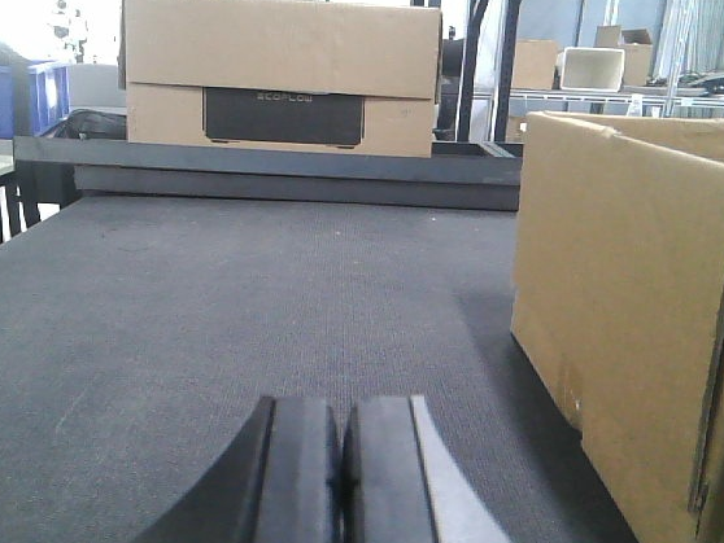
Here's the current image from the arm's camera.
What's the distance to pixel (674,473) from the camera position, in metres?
0.288 metres
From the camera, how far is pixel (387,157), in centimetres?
97.8 centimetres
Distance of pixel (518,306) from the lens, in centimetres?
54.0 centimetres
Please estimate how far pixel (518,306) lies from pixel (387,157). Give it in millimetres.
490 millimetres
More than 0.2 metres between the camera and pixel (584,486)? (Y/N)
Y
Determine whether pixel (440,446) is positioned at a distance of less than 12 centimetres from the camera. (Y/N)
Y
